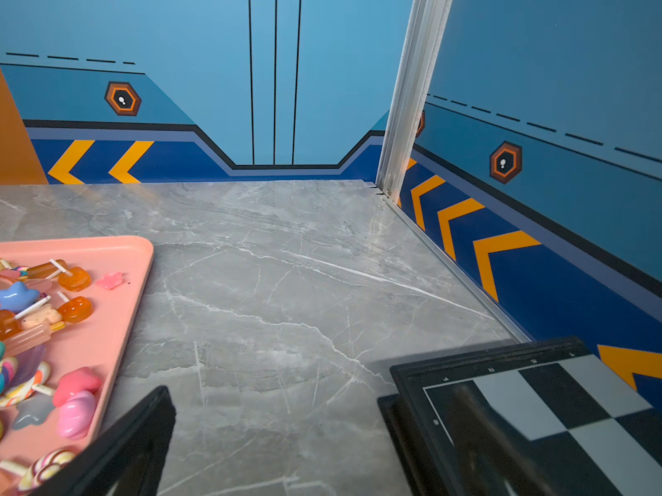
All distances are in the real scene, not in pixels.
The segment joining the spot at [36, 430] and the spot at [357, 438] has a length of 0.193 m.
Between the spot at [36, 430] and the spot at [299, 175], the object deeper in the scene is the spot at [299, 175].
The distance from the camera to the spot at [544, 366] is 0.204 m.
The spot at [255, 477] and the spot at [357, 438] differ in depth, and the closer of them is the spot at [255, 477].
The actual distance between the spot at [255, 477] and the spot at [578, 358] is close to 0.232 m.
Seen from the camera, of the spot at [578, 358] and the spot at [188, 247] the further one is the spot at [188, 247].
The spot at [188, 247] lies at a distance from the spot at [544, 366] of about 0.339 m.
